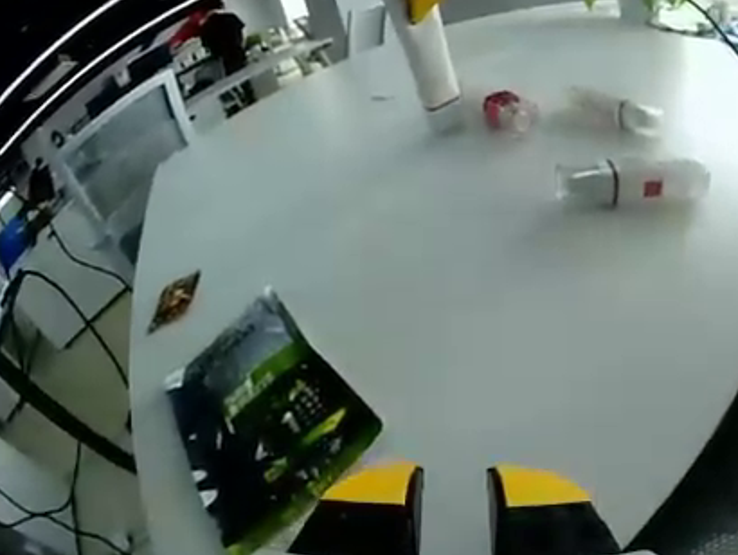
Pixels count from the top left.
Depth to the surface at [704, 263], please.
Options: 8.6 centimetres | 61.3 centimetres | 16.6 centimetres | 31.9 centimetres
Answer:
16.6 centimetres
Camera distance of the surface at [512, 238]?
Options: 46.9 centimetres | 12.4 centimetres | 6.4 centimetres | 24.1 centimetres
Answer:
24.1 centimetres
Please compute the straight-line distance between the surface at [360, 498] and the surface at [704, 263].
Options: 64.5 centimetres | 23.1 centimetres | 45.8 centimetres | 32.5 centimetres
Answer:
23.1 centimetres
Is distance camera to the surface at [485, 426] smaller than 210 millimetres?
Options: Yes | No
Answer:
Yes
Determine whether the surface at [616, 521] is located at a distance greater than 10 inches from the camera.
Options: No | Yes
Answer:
No
